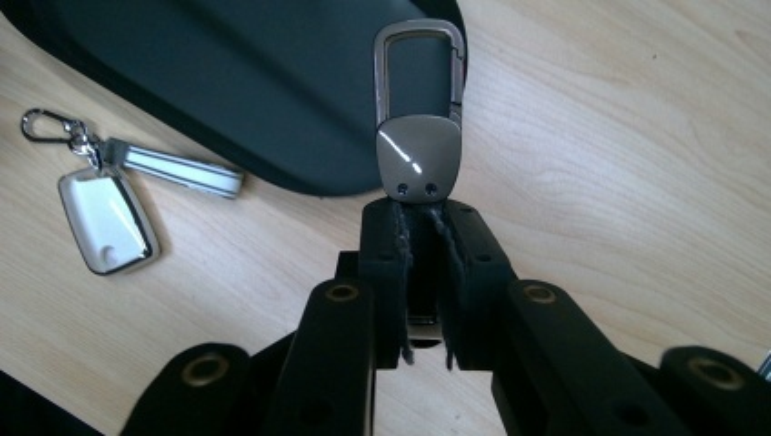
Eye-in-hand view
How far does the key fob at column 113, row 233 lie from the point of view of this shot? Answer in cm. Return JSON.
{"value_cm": 23.6}
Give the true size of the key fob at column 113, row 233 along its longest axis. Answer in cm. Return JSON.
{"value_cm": 6.5}
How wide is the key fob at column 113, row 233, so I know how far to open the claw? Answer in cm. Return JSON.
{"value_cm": 4.2}
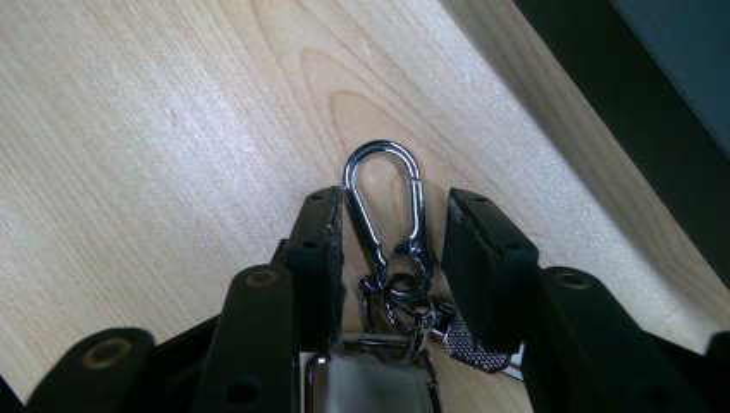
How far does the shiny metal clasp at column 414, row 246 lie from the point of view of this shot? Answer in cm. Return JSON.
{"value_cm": 9.4}
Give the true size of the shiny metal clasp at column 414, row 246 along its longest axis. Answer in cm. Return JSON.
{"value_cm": 4.5}
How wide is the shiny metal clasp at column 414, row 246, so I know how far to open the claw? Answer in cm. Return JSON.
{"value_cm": 1.9}
